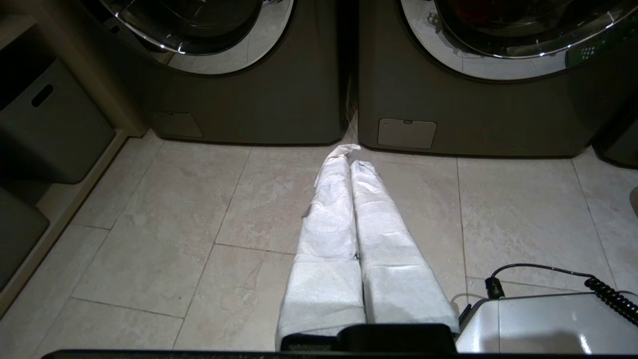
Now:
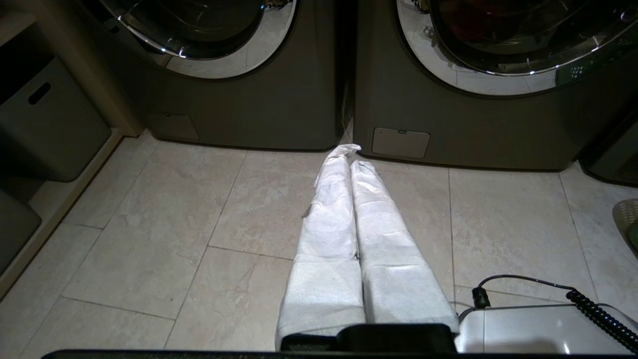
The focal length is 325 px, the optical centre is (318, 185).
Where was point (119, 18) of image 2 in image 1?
[117, 15]
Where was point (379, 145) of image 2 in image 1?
[385, 136]
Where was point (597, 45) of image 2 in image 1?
[612, 21]
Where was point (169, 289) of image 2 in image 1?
[177, 288]
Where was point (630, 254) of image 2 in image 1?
out of view
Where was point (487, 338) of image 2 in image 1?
[503, 329]
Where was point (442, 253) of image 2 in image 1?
[452, 244]
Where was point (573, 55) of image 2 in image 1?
[586, 33]
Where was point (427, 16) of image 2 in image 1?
[431, 2]
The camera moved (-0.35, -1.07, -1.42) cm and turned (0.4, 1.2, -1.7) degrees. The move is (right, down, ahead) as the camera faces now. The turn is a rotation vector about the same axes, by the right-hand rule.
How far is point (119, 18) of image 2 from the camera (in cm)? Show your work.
Match in image 1: (117, 15)
Lens distortion: small
With the camera's turn undone = (117, 15) rotated by (-0.4, -1.2, 1.7) degrees = (113, 10)
Disparity in y = 10 − 18 = -8 px, too small to triangulate
Estimated depth ≈ 76.4 cm
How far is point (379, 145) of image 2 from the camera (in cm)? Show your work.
Match in image 1: (385, 136)
Lens distortion: small
With the camera's turn undone = (385, 136) rotated by (-0.4, -1.2, 1.7) degrees = (379, 140)
Disparity in y = 140 − 145 = -5 px, too small to triangulate
Estimated depth ≈ 100.7 cm
